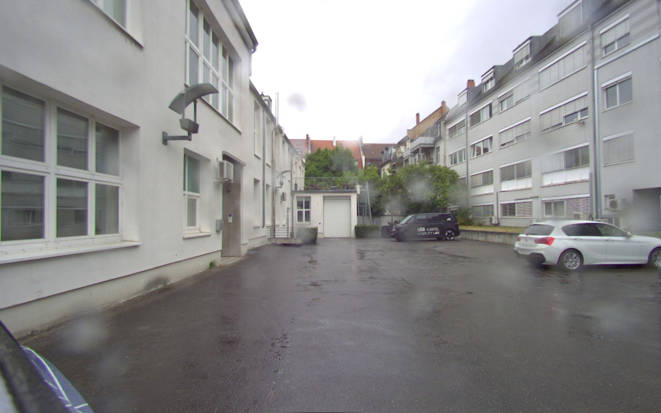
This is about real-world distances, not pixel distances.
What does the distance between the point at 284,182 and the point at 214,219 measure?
1694cm

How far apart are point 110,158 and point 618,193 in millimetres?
23526

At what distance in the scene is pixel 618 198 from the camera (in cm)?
1874

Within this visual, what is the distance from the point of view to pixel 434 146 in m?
44.1

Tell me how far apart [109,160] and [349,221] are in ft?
81.7

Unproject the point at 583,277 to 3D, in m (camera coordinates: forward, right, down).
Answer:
(9.61, 7.22, 1.97)

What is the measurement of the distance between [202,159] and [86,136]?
11.5 ft

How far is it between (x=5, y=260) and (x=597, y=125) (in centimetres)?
2576

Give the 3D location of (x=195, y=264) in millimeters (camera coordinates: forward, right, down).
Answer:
(8865, -3368, 1490)

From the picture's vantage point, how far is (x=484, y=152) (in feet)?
118

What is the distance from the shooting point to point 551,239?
9.87 m

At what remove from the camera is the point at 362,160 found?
7403 centimetres

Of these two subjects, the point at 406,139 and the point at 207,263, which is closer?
the point at 207,263

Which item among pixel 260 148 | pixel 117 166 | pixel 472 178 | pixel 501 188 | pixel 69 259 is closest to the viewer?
pixel 69 259

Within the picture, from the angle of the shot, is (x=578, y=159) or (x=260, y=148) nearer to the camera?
(x=260, y=148)

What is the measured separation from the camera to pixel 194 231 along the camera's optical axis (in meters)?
9.72

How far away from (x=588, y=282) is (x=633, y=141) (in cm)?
1323

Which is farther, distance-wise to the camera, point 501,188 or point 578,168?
point 501,188

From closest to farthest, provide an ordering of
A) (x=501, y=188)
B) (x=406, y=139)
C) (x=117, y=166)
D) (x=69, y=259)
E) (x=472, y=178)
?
(x=69, y=259) < (x=117, y=166) < (x=501, y=188) < (x=472, y=178) < (x=406, y=139)

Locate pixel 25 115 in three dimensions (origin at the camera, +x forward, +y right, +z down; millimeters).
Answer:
(5099, -4443, -1298)

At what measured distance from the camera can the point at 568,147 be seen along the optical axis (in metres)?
22.3

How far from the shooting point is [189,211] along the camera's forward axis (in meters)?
9.88

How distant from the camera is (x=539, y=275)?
33.2ft
